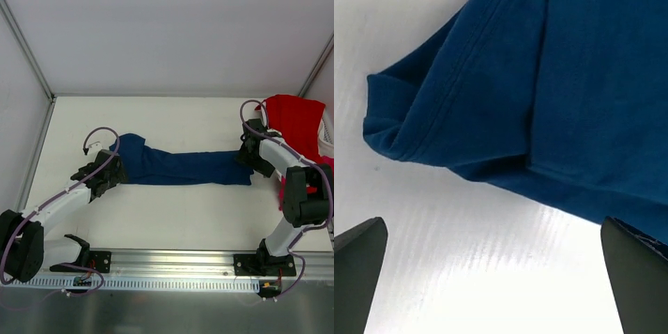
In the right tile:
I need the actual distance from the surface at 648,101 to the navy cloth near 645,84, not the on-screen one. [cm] 0.9 cm.
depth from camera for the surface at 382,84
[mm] 174 mm.
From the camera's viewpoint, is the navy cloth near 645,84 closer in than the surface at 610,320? Yes.
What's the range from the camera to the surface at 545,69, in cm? 17.8 cm.
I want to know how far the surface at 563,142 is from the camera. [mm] 187 mm.
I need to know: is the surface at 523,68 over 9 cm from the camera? Yes.
